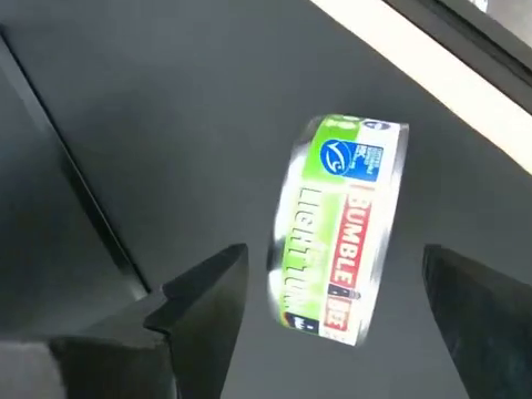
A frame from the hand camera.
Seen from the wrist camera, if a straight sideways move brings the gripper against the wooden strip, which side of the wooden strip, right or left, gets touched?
left
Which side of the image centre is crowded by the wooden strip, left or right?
right
